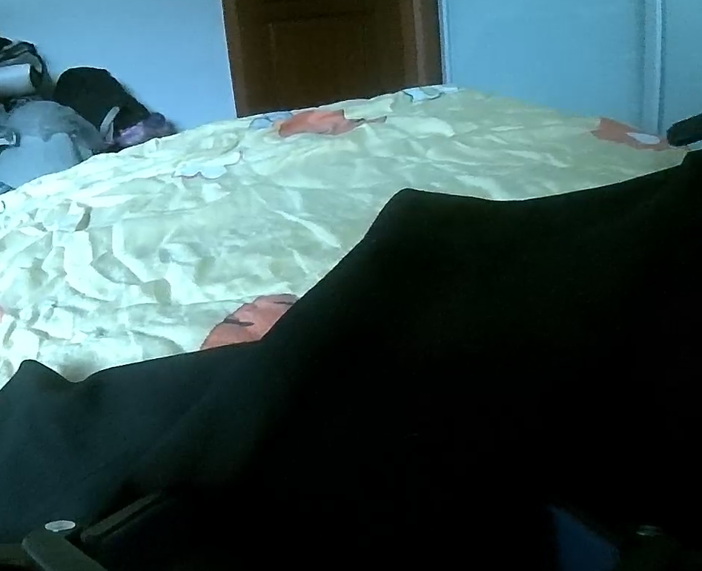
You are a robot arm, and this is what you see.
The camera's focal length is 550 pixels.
- farther from camera (pixel (606, 5) vs pixel (34, 381)): pixel (606, 5)
- pixel (701, 17) camera range: 25 inches
- depth at pixel (32, 113): 67 inches
- pixel (583, 4) z distance from camera: 35 inches
- pixel (284, 11) camera range: 87 inches
